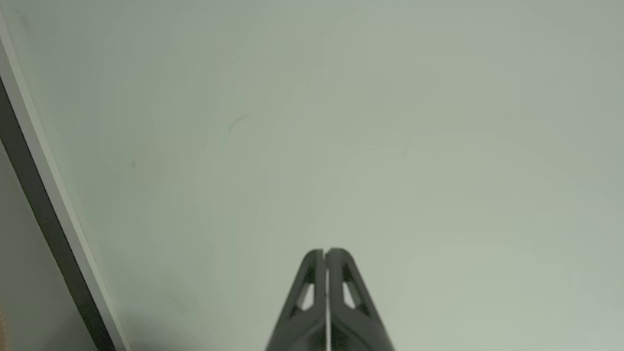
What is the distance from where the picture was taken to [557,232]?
605mm

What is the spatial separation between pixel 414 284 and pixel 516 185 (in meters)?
0.244

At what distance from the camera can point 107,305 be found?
715 mm

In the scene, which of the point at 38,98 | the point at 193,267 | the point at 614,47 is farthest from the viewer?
the point at 193,267

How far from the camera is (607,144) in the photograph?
0.541 meters

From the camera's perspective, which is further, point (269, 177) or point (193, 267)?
point (193, 267)

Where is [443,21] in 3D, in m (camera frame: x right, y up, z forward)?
(0.165, 0.192, 0.495)

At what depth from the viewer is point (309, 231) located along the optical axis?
2.076 ft

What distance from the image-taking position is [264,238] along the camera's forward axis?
0.642 meters

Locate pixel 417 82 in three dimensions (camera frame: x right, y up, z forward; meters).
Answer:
(0.144, 0.125, 0.526)

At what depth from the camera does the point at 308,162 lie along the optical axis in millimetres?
580

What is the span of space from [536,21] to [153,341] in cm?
88.1

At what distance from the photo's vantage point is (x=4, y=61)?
52.4 cm

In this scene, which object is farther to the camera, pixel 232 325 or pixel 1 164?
pixel 232 325

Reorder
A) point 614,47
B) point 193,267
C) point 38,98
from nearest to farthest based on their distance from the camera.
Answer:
point 614,47, point 38,98, point 193,267

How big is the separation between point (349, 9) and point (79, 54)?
367mm

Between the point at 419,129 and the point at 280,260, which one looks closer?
the point at 419,129

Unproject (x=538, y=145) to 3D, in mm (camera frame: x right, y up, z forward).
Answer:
(333, 44, 550)

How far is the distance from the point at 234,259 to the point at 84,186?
0.273 metres

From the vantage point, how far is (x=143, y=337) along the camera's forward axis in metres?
0.763

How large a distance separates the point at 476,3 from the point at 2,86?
648 millimetres

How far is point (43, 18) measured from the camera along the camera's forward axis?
0.513 m

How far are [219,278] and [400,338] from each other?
387 millimetres
